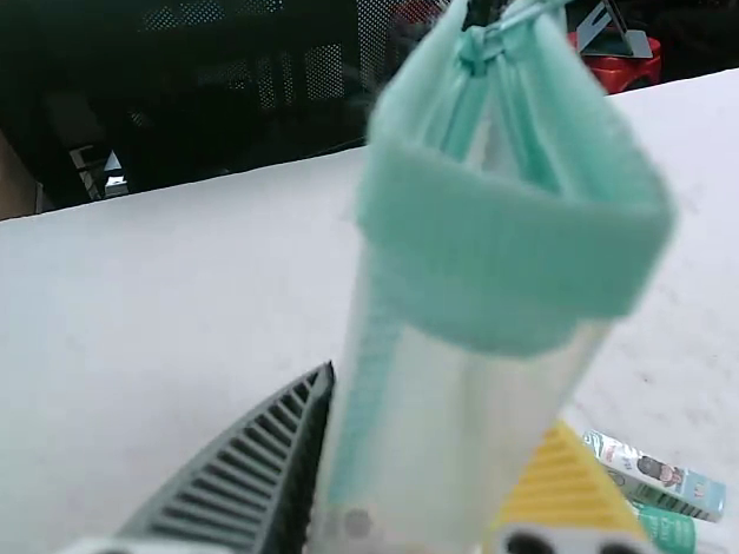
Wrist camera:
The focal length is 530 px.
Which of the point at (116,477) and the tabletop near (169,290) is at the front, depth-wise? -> point at (116,477)
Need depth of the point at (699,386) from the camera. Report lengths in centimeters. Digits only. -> 28.8
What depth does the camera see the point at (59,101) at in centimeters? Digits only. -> 147.1
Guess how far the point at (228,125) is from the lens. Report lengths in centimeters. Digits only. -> 60.9
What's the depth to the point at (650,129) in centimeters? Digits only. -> 51.3
